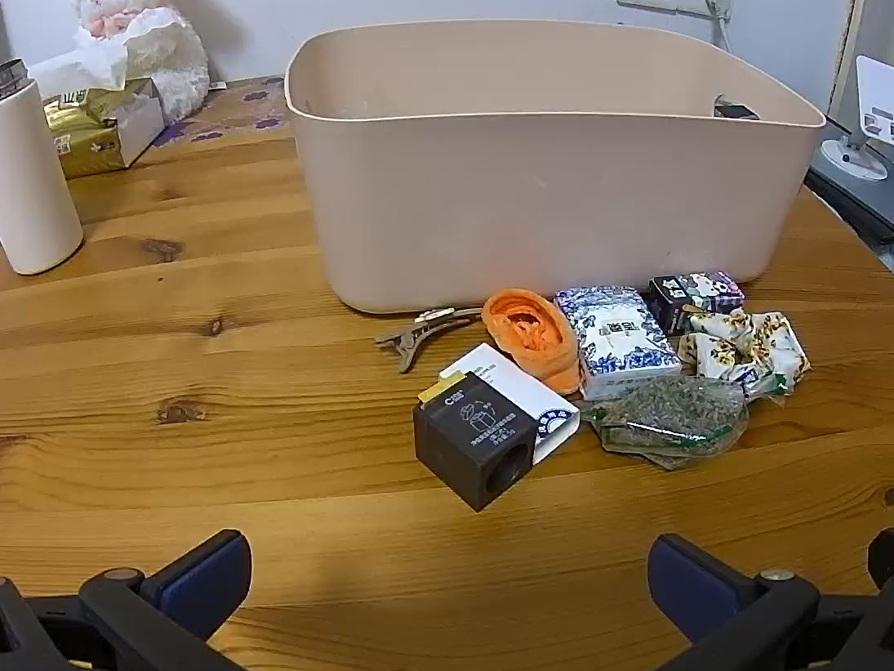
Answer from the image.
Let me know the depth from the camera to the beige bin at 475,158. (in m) approx. 0.250 metres
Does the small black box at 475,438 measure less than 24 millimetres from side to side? no
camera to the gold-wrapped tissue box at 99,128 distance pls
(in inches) approx. 18.1 inches
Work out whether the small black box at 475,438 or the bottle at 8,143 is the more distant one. the bottle
